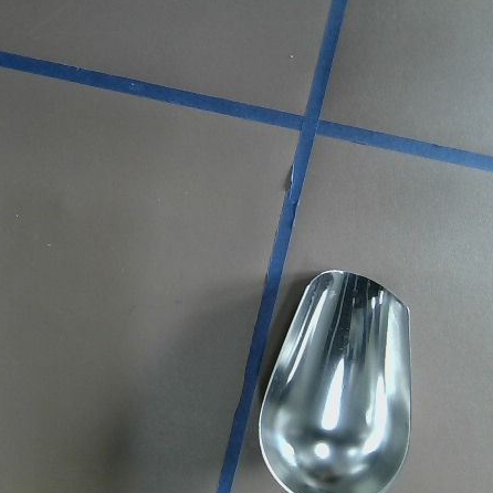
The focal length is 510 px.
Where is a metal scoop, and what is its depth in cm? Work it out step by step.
Position in the image: (335, 408)
Edge pixels: (274, 369), (410, 414)
Span in pixels = √((410 - 274)² + (414 - 369)²) = 143 px
Real span ≈ 9.6 cm
Depth = focal length · real span / span in pixels = 510 · 9.6 / 143 = 34.2 cm
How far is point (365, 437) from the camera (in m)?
0.34
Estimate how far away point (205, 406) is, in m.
0.37
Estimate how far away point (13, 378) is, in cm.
36.8
